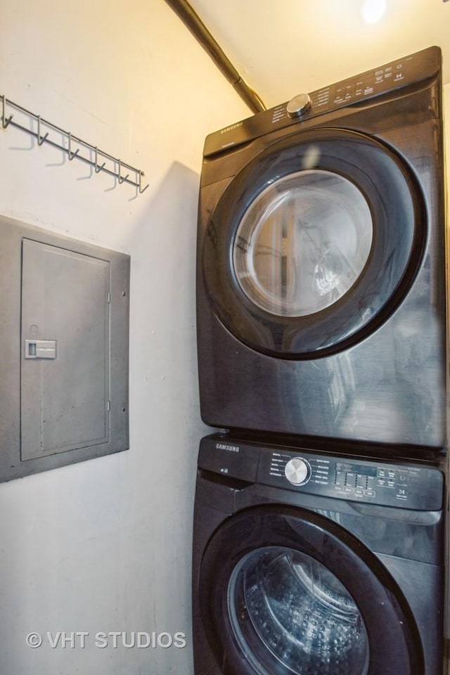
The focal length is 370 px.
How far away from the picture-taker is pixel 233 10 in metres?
1.25

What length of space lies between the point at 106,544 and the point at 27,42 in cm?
115

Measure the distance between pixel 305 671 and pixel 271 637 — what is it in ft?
0.34

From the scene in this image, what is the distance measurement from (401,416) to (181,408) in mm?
661

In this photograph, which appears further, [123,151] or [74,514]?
[123,151]

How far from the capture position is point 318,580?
3.07 ft

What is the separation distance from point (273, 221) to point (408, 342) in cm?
47

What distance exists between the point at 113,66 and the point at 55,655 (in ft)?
4.66

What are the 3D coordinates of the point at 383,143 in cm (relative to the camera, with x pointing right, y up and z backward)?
(36, 43, -82)

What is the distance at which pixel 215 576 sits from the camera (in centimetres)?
94

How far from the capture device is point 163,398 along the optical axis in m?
1.12

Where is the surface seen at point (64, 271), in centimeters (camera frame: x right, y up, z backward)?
(-36, 15, -83)

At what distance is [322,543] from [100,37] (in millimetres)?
1330

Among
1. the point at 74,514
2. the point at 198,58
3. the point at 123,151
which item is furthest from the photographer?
the point at 198,58

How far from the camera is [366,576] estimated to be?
730mm

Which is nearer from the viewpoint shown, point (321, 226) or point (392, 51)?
point (321, 226)

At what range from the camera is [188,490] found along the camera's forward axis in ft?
3.92

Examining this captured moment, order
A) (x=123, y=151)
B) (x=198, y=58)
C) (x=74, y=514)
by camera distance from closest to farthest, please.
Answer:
(x=74, y=514), (x=123, y=151), (x=198, y=58)

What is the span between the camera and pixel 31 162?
78 cm

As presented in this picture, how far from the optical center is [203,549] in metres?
0.97

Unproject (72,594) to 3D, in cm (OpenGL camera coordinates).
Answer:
(-34, -58, -83)

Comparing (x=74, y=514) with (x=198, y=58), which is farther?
(x=198, y=58)

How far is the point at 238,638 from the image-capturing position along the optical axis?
0.93 m
